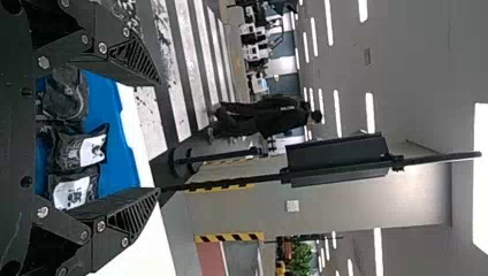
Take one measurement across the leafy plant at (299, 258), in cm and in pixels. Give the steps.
Real span ≈ 80.1 cm
Opposite edges: (292, 258), (310, 260)
Apparent span = √((310 - 292)² + (260 - 258)²) = 18 px
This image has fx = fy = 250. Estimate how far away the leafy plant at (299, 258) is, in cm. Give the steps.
Depth = focal length · real span / apparent span = 250 · 80.1 / 18 = 1112.5 cm
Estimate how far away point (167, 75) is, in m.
2.761
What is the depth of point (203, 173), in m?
3.108
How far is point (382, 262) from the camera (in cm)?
455.6
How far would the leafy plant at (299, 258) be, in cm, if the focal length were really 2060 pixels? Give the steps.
Depth = focal length · real span / apparent span = 2060 · 80.1 / 18 = 9167.0 cm
